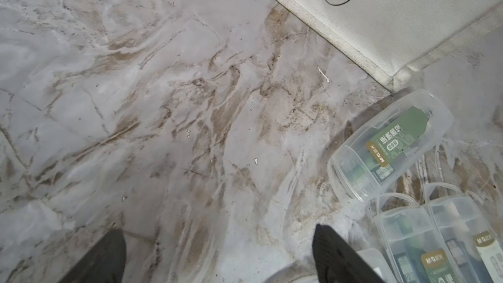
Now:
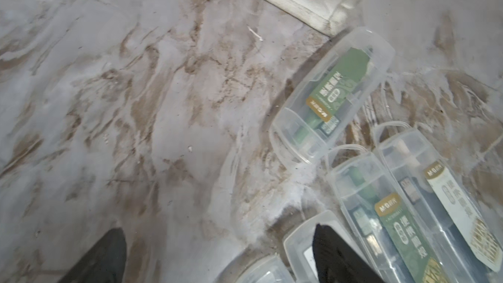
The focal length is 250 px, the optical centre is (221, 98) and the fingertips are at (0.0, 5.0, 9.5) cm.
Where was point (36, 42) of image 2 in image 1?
[146, 44]
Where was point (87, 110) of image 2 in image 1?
[177, 107]
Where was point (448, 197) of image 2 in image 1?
[496, 270]
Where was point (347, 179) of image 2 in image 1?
[395, 225]
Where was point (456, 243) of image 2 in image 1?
out of view
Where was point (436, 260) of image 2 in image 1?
out of view
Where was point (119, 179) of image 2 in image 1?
[194, 170]
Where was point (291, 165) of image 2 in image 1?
[344, 198]
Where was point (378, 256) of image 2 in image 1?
out of view
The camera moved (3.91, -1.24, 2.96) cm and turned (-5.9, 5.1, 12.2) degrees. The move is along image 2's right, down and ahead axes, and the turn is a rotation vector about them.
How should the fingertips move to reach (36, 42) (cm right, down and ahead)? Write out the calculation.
Match in image 1: (146, 44)
Lens distortion: small
With the camera's turn undone = (146, 44) rotated by (5.9, -5.1, -12.2) degrees = (106, 35)
Disparity in x = 106 - 36 = 70 px
Pixels from centre = 106 - 221 = -115 px
Depth = (focal length · move right - pixels from centre · move ahead) / disparity = (250 · 3.91 - (-115) · 2.96) / 70 = (977.5 - (-340.4)) / 70 = 1317.9 / 70 = 18.8 cm
Right of the camera ≈ -13.9 cm
Down from the camera ≈ -4.0 cm
Offset = (right, down, depth) - fingertips = (-13.9, -4.0, 18.8) - (0.0, 5.0, 9.5) = (-13.9, -9.0, 9.3) cm
Between the fingers? no
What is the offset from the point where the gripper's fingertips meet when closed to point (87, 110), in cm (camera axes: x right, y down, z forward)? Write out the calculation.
Match in image 1: (177, 107)
Lens distortion: small
With the camera's turn undone = (177, 107) rotated by (5.9, -5.1, -12.2) degrees = (154, 93)
Disparity in x = 154 - 87 = 67 px
Pixels from centre = 154 - 221 = -67 px
Depth = (focal length · move right - pixels from centre · move ahead) / disparity = (250 · 3.91 - (-67) · 2.96) / 67 = (977.5 - (-198.32)) / 67 = 1175.82 / 67 = 17.5 cm
Right of the camera = (x - centre x) · depth / focal length = (87 - 221) · 17.5 / 250 = -9.4 cm
Down from the camera = (y - centre y) · depth / focal length = (110 - 98) · 17.5 / 250 = 0.8 cm
Offset = (right, down, depth) - fingertips = (-9.4, 0.8, 17.5) - (0.0, 5.0, 9.5) = (-9.4, -4.2, 8.0) cm
Between the fingers? no
